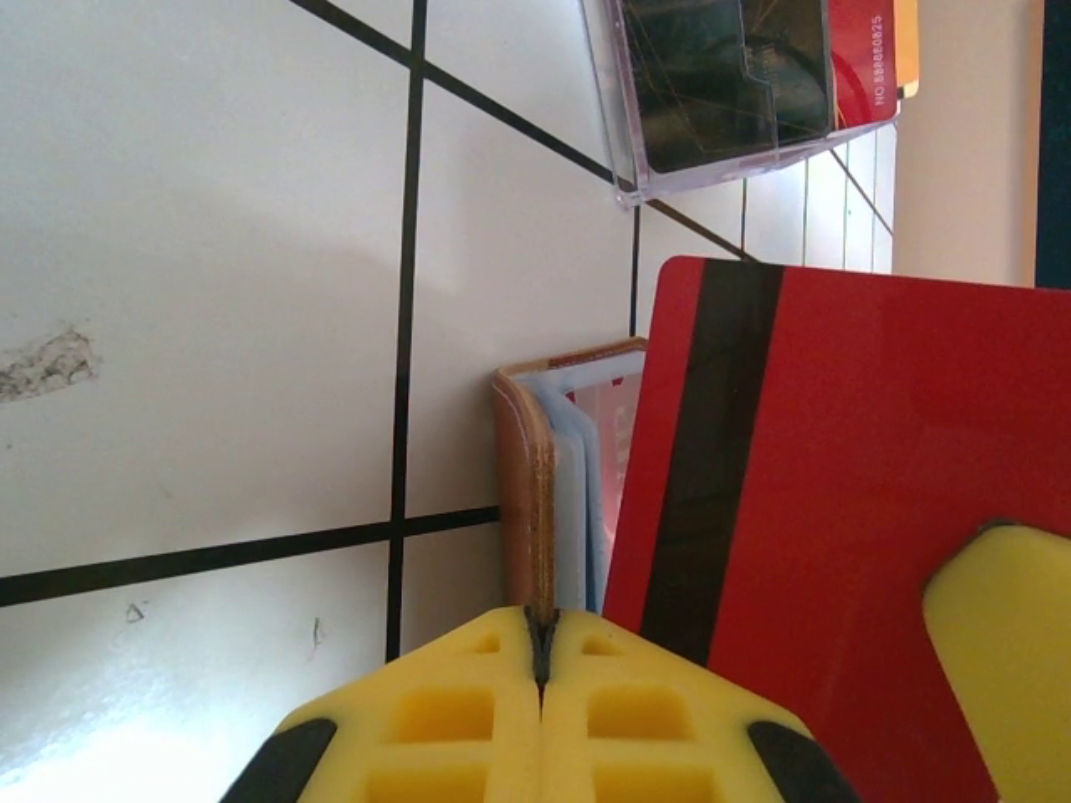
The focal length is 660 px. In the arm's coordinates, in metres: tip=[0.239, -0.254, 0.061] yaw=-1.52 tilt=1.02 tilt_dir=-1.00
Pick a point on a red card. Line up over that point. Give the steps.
Red card: at (871, 469)
Where the gripper would land: (542, 646)
Gap right in the picture ≈ 0.015 m
Gap up in the picture ≈ 0.026 m
Picture right, in the arm's axes = (cos(yaw), sin(yaw)) = (cos(-1.52), sin(-1.52)) = (0.051, -0.999)
Picture up, in the arm's axes = (-sin(yaw), cos(yaw)) = (0.999, 0.051)
Move = gap right × picture right + gap up × picture up = 0.015 × (0.051, -0.999) + 0.026 × (0.999, 0.051) = (0.027, -0.014) m
Goal = tip + move = (0.239, -0.254) + (0.027, -0.014) = (0.266, -0.268) m
Distance to move = √(0.027² + (-0.014)²) = 0.030 m
Lined up to begin with (within 0.02 m)? 0.030 ≥ 0.02, so no
